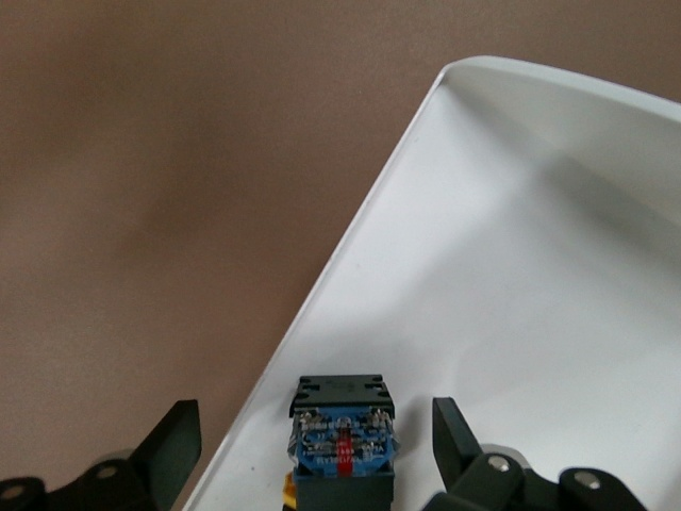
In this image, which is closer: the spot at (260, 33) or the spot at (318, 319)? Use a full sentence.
Looking at the spot at (260, 33) and the spot at (318, 319), what sits nearer the lens is the spot at (318, 319).
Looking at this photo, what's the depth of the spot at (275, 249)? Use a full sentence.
The z-distance from the camera to the spot at (275, 249) is 305 millimeters.
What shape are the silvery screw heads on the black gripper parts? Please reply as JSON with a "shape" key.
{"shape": "round"}
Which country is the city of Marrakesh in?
Morocco
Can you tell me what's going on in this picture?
A robot gripper's two black fingers are on either side of a small dark device with a blue, see-through-looking middle section, which is in a white tray on a brown surface.
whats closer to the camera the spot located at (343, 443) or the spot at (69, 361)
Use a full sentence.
Out of the spot located at (343, 443) and the spot at (69, 361), closest to the camera is the spot located at (343, 443).
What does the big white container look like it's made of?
It looks like it is made of smooth plastic.
